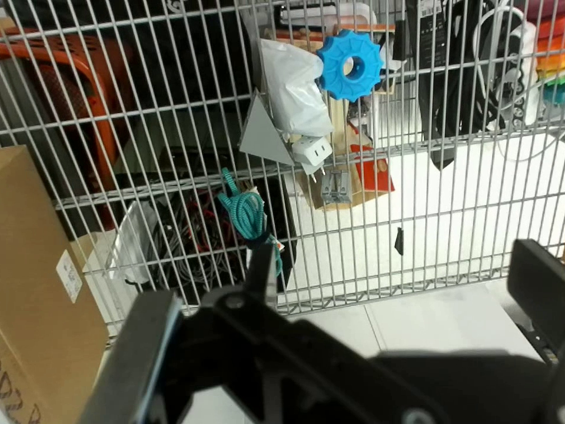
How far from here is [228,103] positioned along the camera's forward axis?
1.857 ft

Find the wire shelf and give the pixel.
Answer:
(346, 285)

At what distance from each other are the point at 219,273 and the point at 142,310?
629mm

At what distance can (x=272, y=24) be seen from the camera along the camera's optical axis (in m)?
0.51

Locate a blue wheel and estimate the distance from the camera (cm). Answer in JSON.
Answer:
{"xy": [351, 64], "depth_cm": 52.0}

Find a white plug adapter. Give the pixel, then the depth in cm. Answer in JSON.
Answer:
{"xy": [313, 152], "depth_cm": 55.6}

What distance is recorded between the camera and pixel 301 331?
0.309ft

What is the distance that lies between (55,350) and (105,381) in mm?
553

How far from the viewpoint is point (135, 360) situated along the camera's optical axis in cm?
9.4

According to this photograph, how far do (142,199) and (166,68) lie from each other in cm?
19.8

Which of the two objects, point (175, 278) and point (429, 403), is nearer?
point (429, 403)

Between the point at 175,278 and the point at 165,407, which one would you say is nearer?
the point at 165,407

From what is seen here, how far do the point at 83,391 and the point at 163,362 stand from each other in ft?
2.02

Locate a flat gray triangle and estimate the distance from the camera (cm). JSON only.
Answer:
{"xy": [263, 136], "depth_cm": 54.3}

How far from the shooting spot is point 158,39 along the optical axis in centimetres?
53.1

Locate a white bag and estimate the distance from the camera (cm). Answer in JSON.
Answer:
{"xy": [292, 89], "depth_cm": 50.2}

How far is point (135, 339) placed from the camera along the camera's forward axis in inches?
3.97

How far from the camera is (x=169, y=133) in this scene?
0.62 meters

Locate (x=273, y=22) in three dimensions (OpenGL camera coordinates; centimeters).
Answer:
(-1.0, 22.1, -50.5)

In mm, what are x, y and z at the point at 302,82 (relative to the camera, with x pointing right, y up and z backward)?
(23, 150, -500)

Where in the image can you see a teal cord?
(247,215)

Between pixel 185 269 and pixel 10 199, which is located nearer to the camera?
pixel 10 199

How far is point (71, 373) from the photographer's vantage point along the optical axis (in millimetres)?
596
